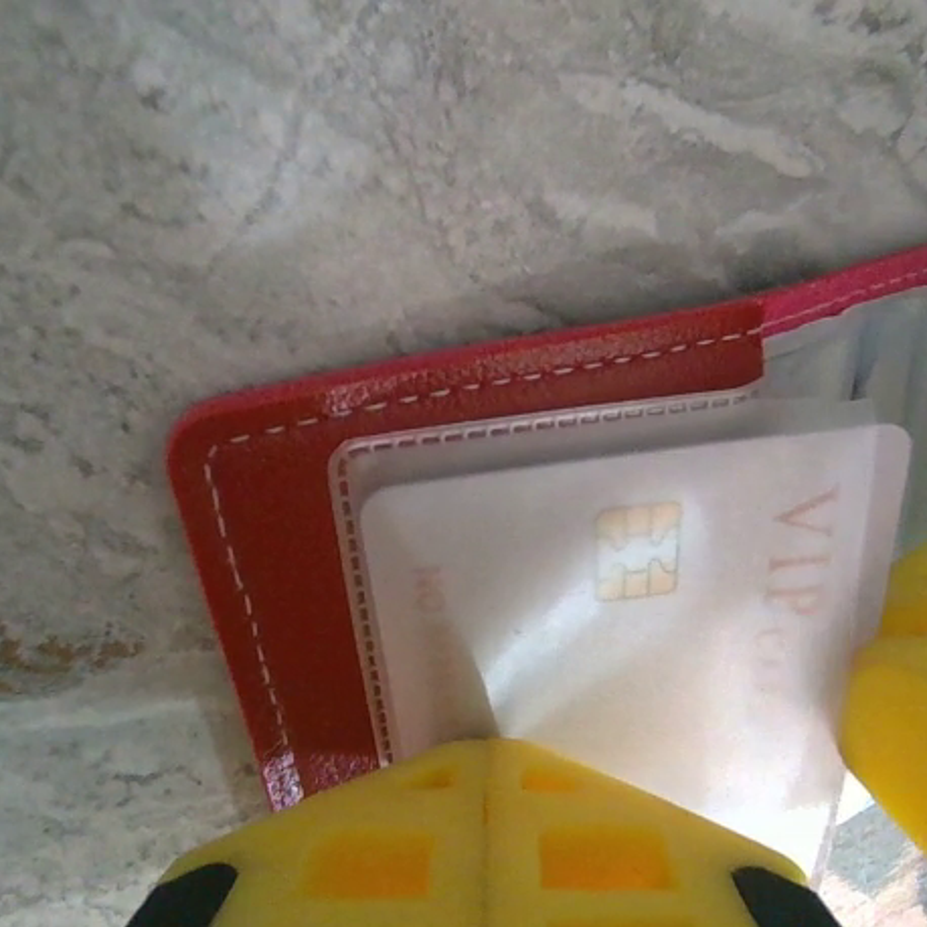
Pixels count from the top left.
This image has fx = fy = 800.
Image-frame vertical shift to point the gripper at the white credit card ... up
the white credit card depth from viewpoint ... 0.084 m
